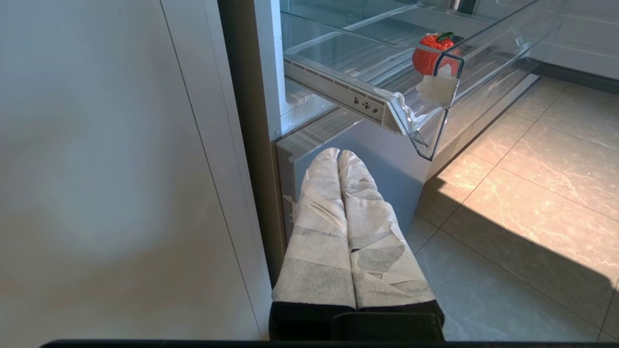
[INFO] proximity winner the spot at (502, 189) vs the spot at (230, 203): spot at (230, 203)
[INFO] proximity winner the spot at (521, 309) vs the spot at (35, 99): spot at (35, 99)
[INFO] proximity winner the spot at (161, 175) vs the spot at (64, 90): spot at (64, 90)
